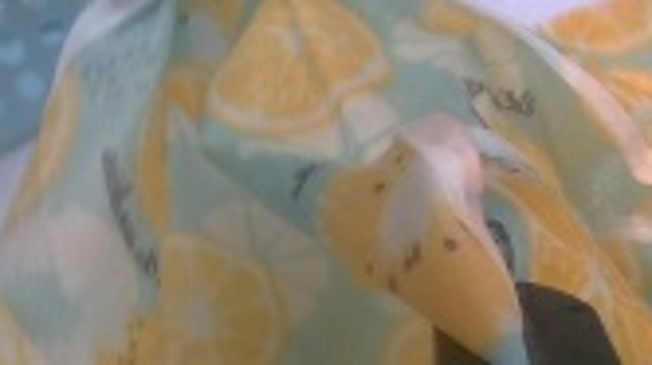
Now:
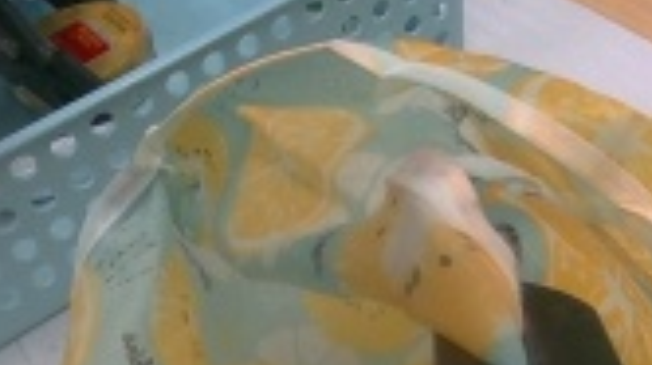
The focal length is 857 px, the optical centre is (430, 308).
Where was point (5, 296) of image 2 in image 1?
out of view
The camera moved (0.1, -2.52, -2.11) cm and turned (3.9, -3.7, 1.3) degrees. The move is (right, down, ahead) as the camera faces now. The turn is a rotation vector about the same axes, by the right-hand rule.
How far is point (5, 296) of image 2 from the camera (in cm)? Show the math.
In image 1: out of view, so can't triangulate
Depth ~ 31.2 cm
